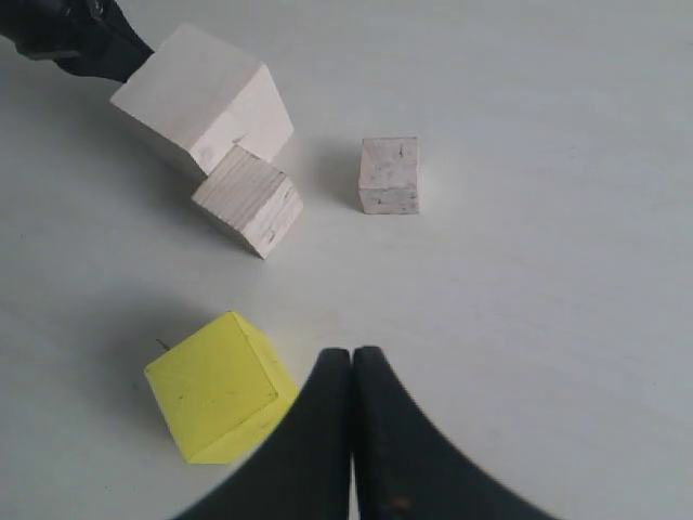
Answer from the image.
The width across the small pale wooden cube @ [388, 181] works out to 0.038m.
Measured from the camera, the small pale wooden cube @ [388, 181] is 0.353m away.
Measured from the camera, the closer of the yellow cube @ [222, 387] and the large pale wooden cube @ [200, 98] is the yellow cube.
